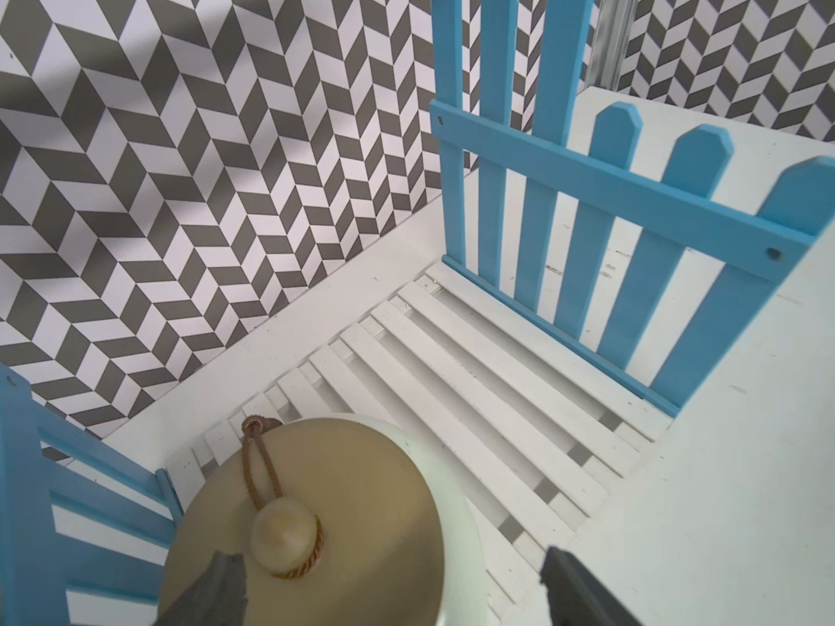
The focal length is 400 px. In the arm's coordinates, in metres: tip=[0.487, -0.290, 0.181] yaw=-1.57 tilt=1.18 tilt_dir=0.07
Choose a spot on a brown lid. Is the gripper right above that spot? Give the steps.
Brown lid: at (357, 613)
Where the gripper would land: (395, 595)
Error right in the image ≈ -0.012 m
Error up in the image ≈ -0.004 m
Image right, in the arm's axes = (cos(yaw), sin(yaw)) = (cos(-1.57), sin(-1.57)) = (0.001, -1.000)
Image up, in the arm's axes = (-sin(yaw), cos(yaw)) = (1.000, 0.001)
Move = error right × image right + error up × image up = -0.012 × (0.001, -1.000) + (-0.004) × (1.000, 0.001) = (-0.004, 0.012) m
Target = tip + move = (0.487, -0.290) + (-0.004, 0.012) = (0.483, -0.278) m
Distance to move = √((-0.004)² + 0.012²) = 0.013 m
Lined up (within 0.02 m)? 0.013 < 0.02, so yes
